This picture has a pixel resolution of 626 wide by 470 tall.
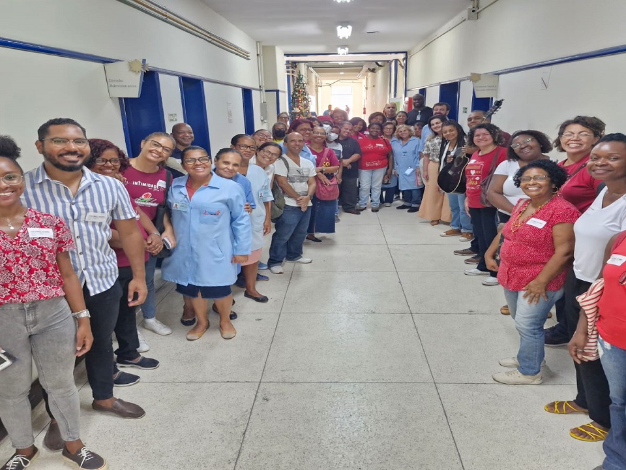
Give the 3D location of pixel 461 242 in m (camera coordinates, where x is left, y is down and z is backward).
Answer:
(-1.86, 0.09, -5.17)

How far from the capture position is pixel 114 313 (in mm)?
2280

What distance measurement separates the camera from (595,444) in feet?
6.69

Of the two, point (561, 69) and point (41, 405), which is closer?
point (41, 405)

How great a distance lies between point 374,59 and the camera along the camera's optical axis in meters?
15.1

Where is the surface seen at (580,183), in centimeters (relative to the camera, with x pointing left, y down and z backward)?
(-158, -31, -241)

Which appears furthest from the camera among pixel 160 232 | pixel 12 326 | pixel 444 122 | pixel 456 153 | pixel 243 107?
pixel 243 107

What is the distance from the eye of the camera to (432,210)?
5.92 meters

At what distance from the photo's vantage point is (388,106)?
9.71 metres

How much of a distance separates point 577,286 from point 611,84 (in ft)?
6.05

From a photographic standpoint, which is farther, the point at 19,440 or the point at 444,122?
the point at 444,122

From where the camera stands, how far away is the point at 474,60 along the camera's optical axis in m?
6.48

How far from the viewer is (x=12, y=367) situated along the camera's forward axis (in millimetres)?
1804

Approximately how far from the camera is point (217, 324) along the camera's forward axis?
3394 millimetres

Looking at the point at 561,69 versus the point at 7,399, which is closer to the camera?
the point at 7,399

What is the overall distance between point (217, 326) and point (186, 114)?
10.7 ft

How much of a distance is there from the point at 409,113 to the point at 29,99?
6450 millimetres

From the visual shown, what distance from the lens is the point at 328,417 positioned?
2315mm

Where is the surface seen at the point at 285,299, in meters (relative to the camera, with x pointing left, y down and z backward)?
(0.24, 0.58, -3.80)

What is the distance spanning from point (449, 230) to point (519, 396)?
3304 mm

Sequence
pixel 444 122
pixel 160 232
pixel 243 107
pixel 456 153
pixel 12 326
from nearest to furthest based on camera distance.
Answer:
pixel 12 326 < pixel 160 232 < pixel 456 153 < pixel 444 122 < pixel 243 107

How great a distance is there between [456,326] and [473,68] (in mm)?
4860

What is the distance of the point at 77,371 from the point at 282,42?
970 centimetres
